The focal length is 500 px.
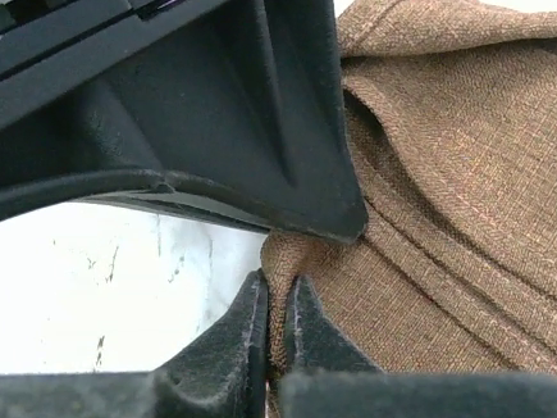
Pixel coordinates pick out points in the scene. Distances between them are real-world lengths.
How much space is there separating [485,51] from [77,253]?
165mm

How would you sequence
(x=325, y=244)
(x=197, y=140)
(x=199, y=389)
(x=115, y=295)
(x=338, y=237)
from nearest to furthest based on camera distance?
(x=199, y=389) < (x=197, y=140) < (x=338, y=237) < (x=325, y=244) < (x=115, y=295)

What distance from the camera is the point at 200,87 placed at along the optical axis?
0.102 meters

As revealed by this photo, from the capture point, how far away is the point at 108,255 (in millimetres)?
192

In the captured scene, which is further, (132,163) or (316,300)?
(316,300)

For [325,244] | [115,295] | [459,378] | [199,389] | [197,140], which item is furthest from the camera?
[115,295]

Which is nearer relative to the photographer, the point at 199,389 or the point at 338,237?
the point at 199,389

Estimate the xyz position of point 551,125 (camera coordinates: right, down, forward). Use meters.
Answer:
(0.086, -0.026, 0.153)

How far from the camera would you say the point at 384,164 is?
0.165 metres

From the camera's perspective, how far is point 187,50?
0.099 meters

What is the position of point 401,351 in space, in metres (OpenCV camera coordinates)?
(0.037, 0.043, 0.149)

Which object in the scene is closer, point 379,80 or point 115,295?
point 379,80

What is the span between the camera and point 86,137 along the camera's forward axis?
0.254 ft

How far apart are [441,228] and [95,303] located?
0.125 meters

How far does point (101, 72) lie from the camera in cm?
7.4

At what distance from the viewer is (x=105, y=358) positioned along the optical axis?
0.576 feet

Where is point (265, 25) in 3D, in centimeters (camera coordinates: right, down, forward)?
(-0.2, -3.7, 10.1)

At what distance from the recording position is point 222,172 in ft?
0.343

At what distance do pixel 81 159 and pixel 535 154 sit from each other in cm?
13.4

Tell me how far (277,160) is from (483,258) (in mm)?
75

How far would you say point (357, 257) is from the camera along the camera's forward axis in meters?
0.161

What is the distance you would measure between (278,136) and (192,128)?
23mm

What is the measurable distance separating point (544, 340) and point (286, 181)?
0.086 meters
